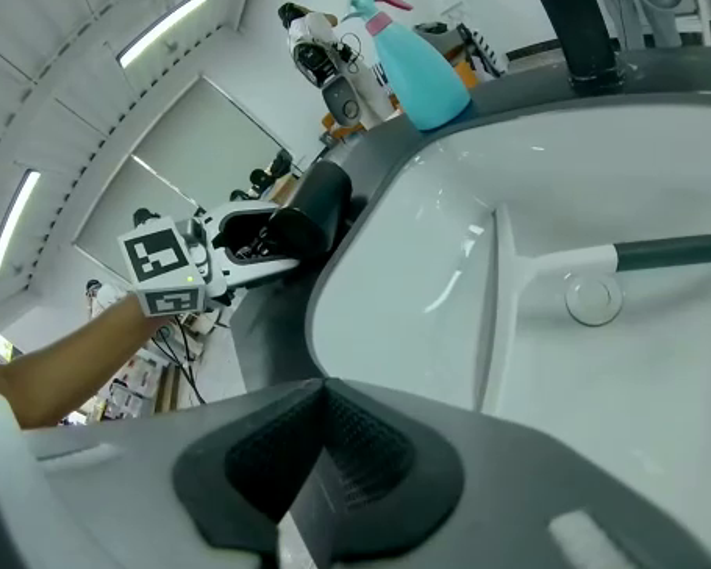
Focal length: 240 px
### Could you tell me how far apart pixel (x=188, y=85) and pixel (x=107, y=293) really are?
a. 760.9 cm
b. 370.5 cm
b

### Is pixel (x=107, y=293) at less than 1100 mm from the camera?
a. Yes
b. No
b

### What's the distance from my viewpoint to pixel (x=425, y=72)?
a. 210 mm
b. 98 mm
a

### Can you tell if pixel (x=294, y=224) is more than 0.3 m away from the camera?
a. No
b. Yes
a

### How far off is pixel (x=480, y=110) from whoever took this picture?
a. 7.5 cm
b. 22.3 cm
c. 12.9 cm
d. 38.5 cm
b

